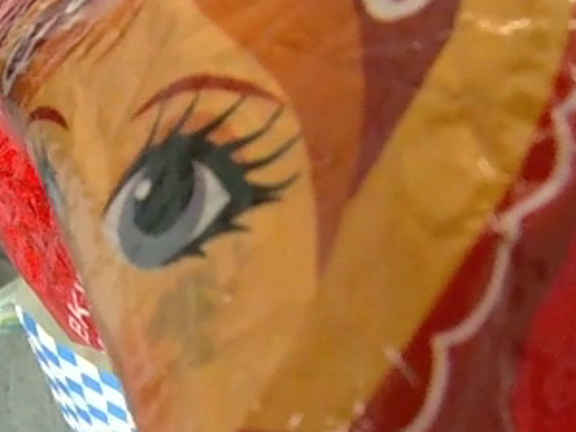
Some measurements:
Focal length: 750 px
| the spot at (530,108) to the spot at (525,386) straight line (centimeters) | 2 |
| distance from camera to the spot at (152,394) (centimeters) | 6 |
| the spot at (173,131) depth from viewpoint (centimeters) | 7 |
